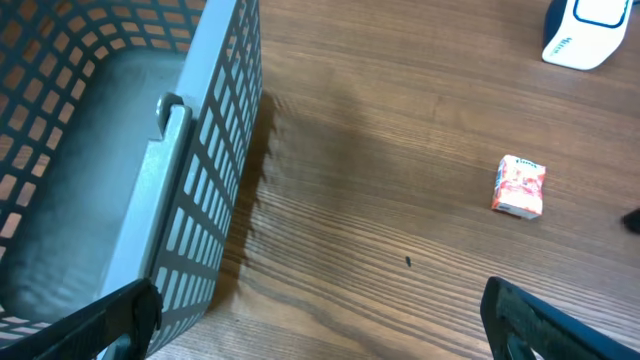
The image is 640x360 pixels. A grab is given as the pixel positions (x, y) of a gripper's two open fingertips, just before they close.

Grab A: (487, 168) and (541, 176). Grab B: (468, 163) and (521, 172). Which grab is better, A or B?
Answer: A

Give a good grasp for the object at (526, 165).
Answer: [[495, 157], [510, 220]]

